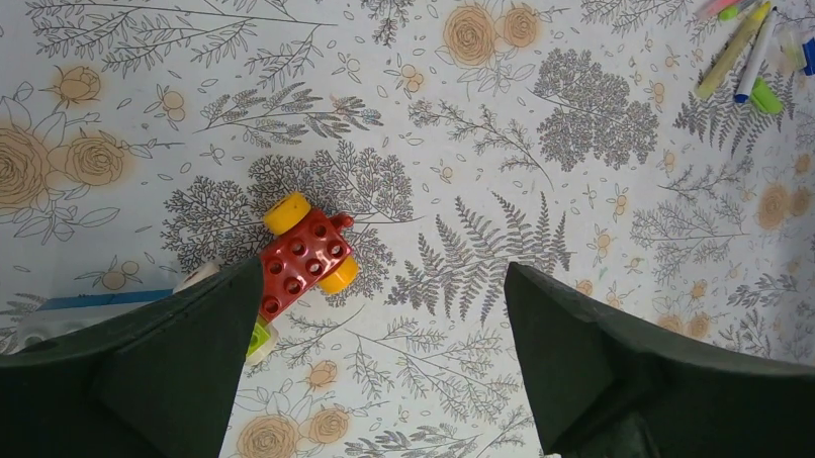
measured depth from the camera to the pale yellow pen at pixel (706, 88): 0.366 meters
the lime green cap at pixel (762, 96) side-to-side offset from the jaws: right by 0.338 meters
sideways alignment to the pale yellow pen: right by 0.273 meters
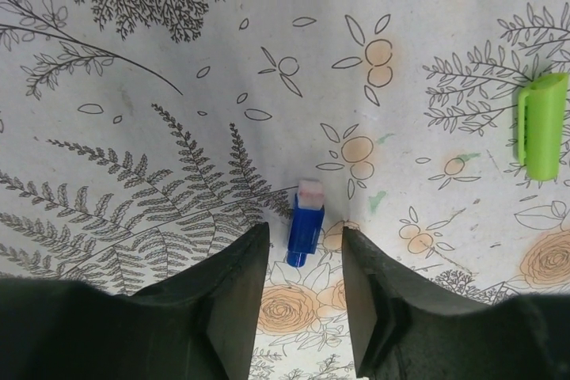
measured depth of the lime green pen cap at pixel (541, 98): 0.119 meters
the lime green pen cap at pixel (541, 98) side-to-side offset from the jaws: right by 0.085 meters
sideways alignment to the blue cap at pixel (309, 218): right by 0.003 meters
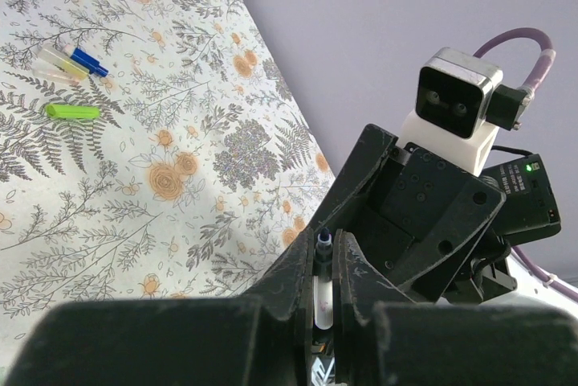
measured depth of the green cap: 0.317 meters
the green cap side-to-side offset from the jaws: left by 0.245 meters
